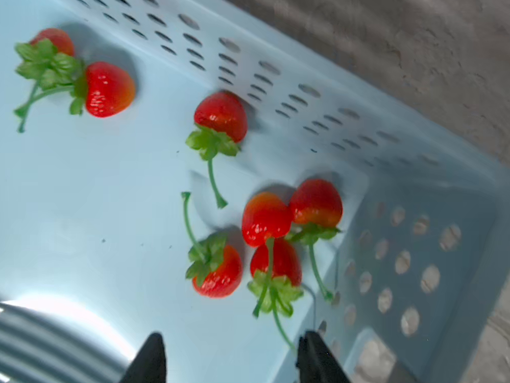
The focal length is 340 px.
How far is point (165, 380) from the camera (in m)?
0.075
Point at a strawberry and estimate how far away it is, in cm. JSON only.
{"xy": [217, 136], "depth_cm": 16.4}
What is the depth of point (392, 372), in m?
0.116
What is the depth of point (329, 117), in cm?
12.7
